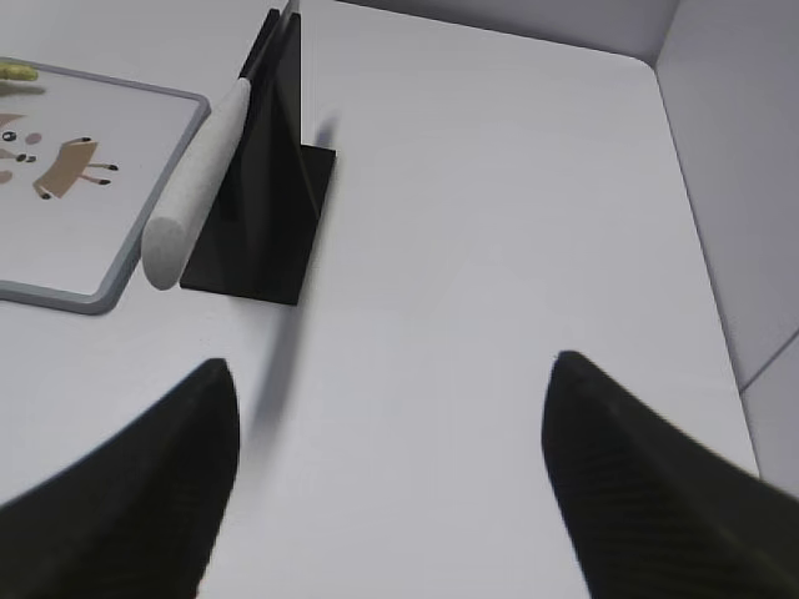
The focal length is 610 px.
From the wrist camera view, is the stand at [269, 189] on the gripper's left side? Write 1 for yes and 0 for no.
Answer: 1
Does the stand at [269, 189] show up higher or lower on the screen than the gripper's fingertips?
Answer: higher
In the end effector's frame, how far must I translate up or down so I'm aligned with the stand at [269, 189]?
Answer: down: 4.1 centimetres
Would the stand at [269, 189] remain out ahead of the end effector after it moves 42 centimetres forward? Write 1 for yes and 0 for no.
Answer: 0
